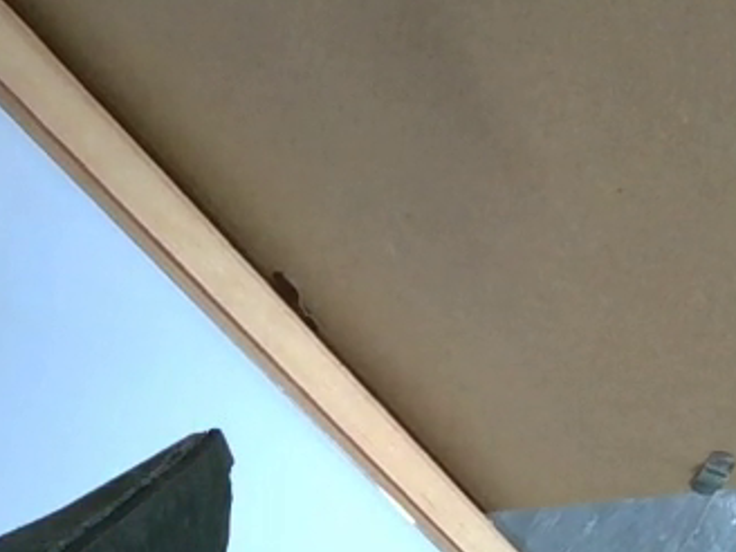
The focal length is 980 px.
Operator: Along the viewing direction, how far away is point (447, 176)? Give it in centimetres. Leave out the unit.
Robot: 24.9
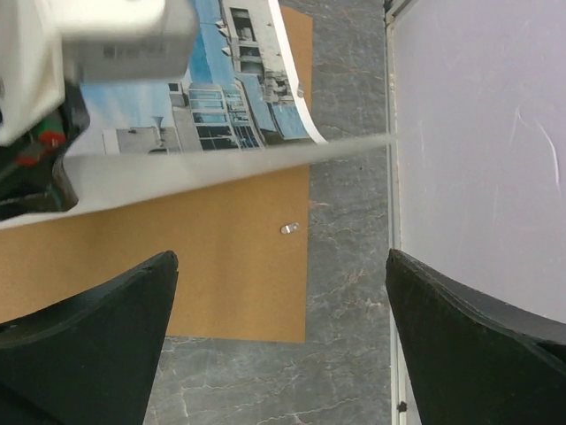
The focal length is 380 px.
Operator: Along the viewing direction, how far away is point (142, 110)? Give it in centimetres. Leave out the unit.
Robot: 36.5
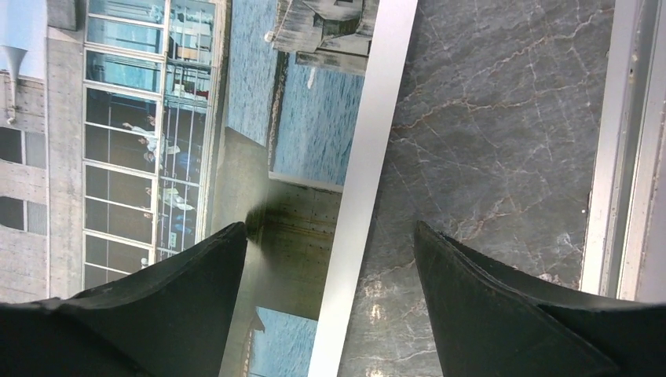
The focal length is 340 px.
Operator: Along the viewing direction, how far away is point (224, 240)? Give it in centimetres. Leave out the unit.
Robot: 11.9
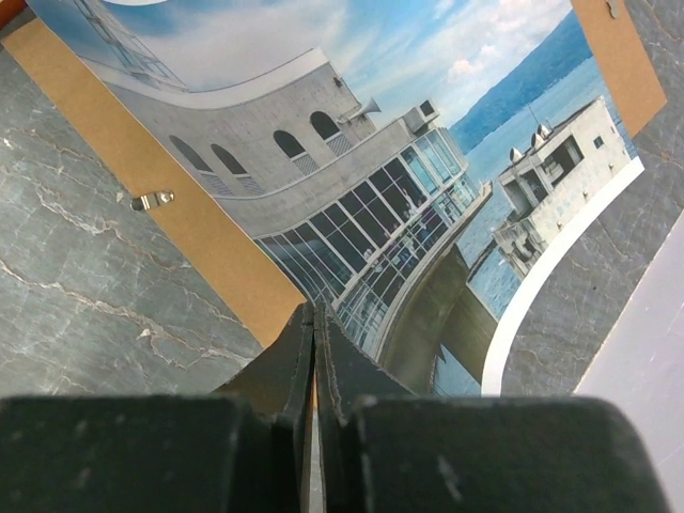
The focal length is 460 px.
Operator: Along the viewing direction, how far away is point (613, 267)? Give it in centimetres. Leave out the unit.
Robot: 40.9
